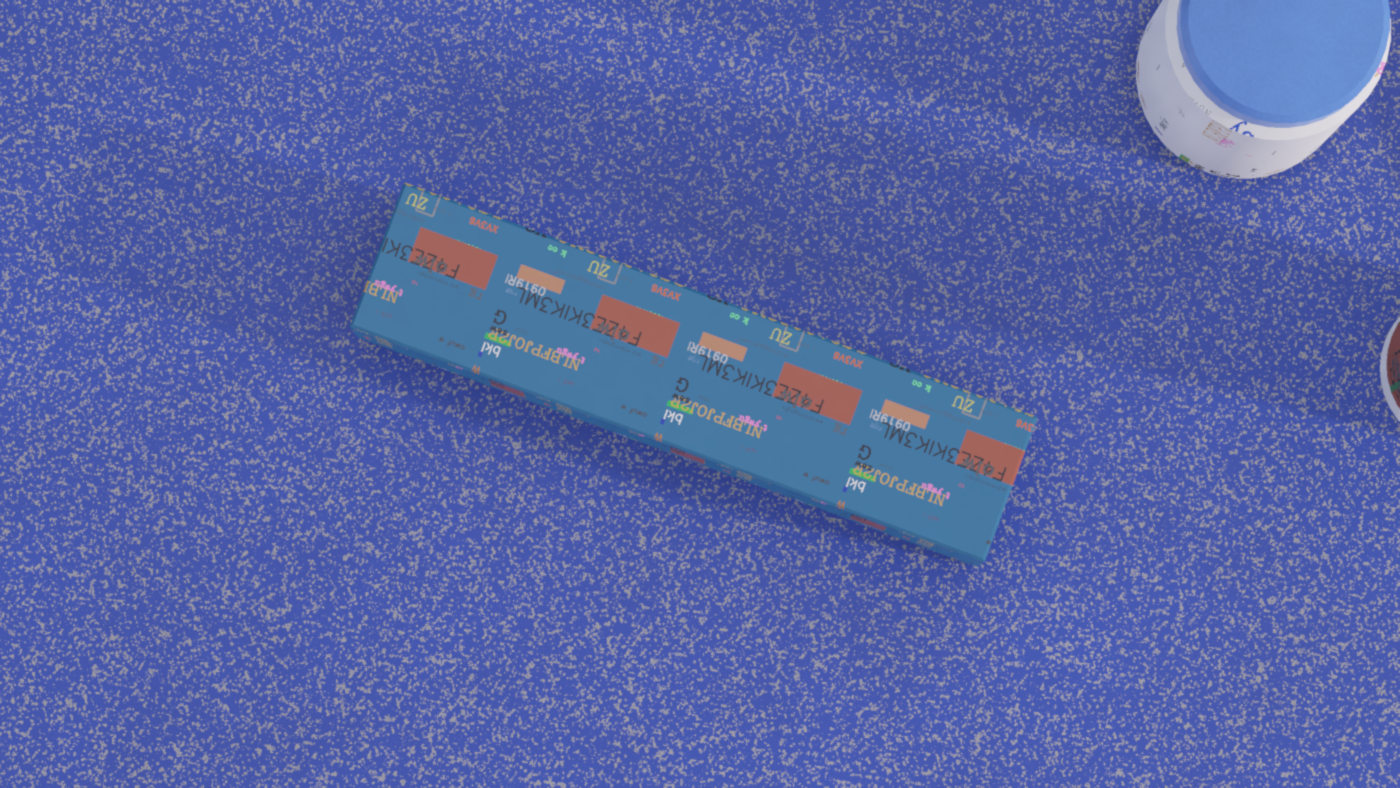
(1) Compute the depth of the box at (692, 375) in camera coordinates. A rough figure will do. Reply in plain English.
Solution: Looks like 1.6 meters.
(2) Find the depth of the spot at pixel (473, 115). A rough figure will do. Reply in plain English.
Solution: That's 1.6 meters.
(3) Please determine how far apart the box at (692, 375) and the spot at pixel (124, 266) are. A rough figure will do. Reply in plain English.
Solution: My estimate is 0.2 meters.
